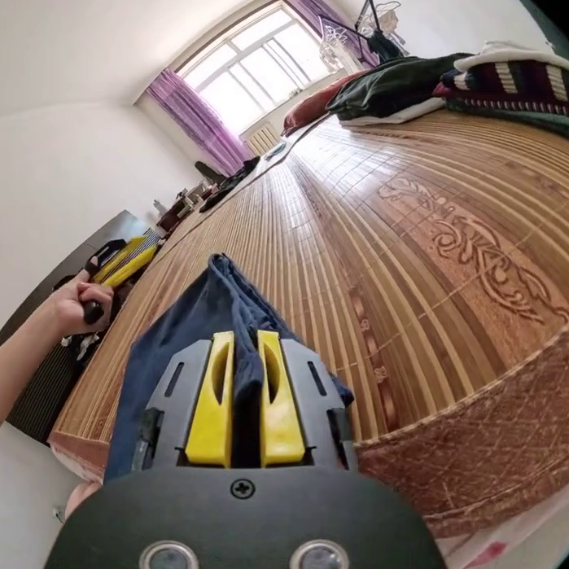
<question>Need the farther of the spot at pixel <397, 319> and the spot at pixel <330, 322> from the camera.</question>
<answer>spot at pixel <330, 322></answer>
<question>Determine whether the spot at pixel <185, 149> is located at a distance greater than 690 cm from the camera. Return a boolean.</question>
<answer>false</answer>
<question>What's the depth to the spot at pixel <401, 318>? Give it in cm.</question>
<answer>15.8</answer>
